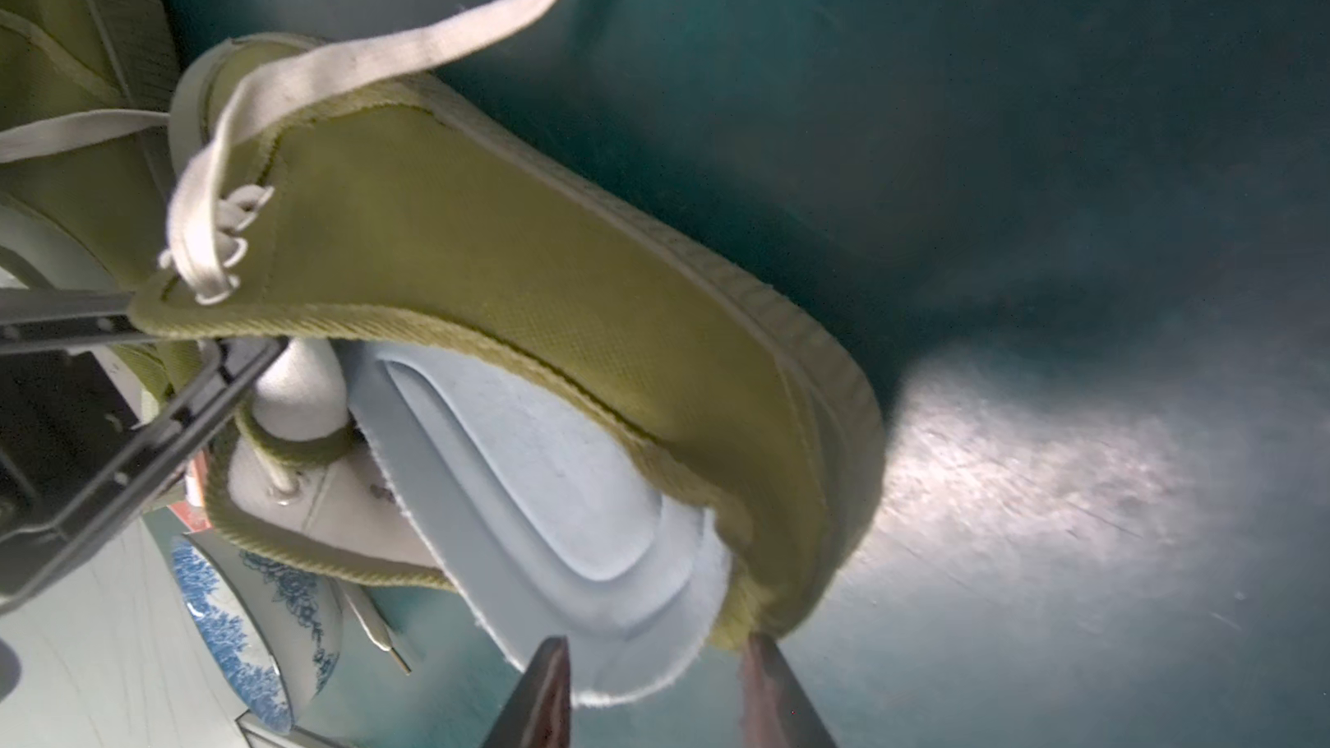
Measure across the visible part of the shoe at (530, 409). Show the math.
True size ≈ 14.8 cm
Edge pixels: (368, 40), (653, 690)
Size in the image = √((653 − 368)² + (690 − 40)²) = 710 px
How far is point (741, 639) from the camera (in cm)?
9.9
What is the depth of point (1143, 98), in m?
0.096
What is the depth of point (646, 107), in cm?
14.5
